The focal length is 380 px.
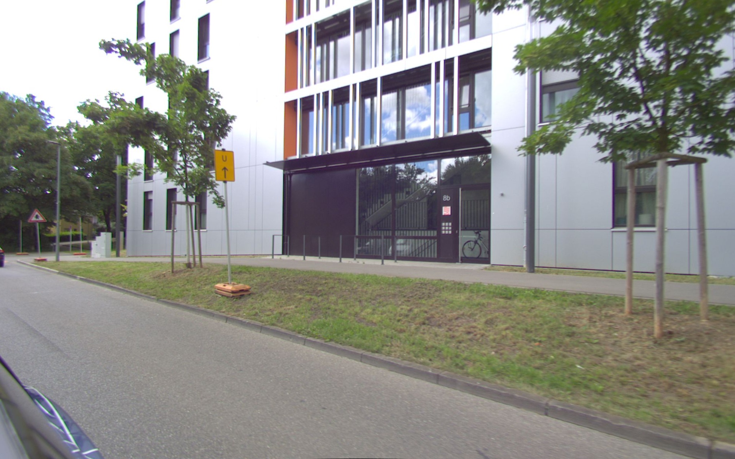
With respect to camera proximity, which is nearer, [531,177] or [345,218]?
[531,177]

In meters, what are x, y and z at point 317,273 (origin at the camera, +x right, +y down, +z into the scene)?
(-1.01, 1.02, 8.84)

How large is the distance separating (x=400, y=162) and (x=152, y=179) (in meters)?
15.7

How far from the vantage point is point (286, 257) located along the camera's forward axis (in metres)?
13.3

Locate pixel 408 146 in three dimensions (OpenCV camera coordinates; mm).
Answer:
(1470, -2491, 12023)

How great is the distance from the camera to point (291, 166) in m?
15.6

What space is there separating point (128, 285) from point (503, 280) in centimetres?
893

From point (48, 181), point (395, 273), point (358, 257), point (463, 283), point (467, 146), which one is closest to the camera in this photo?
point (463, 283)

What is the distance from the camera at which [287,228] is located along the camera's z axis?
1583 centimetres

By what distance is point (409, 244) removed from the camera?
1567 centimetres

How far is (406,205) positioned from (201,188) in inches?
351

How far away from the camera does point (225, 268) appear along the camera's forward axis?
1028 cm

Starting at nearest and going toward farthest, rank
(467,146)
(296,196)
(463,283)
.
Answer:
(463,283), (467,146), (296,196)

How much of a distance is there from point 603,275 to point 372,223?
32.8ft

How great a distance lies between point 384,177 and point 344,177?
191 inches

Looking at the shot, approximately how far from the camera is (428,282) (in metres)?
7.24

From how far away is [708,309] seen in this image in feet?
15.1

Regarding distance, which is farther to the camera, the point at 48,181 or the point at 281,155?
the point at 48,181

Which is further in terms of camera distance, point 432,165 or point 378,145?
point 432,165

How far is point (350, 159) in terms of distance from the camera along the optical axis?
13.9m

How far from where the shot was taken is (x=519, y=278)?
7233mm

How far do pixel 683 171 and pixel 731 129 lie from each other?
5.35 meters

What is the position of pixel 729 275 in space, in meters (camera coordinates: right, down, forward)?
(7.22, 0.91, 7.50)
